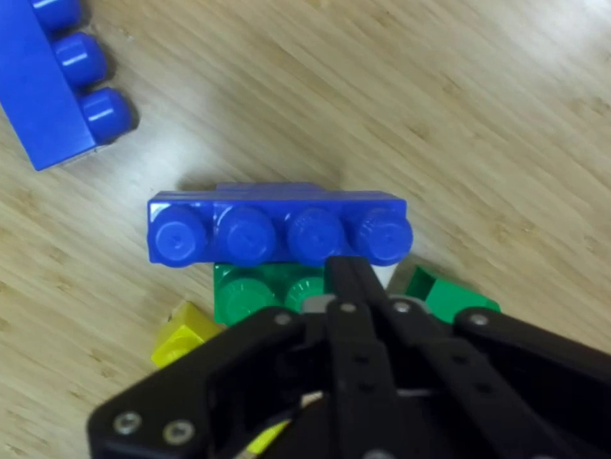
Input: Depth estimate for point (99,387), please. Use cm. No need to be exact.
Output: Looks like 31 centimeters.
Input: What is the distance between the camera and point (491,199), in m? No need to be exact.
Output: 0.32 meters from the camera.
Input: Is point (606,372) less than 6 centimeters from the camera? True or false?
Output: false
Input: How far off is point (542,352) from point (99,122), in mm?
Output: Roughly 229 millimeters in a straight line.
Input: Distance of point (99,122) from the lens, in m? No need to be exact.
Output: Somewhere near 0.24 meters.
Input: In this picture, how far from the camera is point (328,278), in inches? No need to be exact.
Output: Approximately 6 inches.
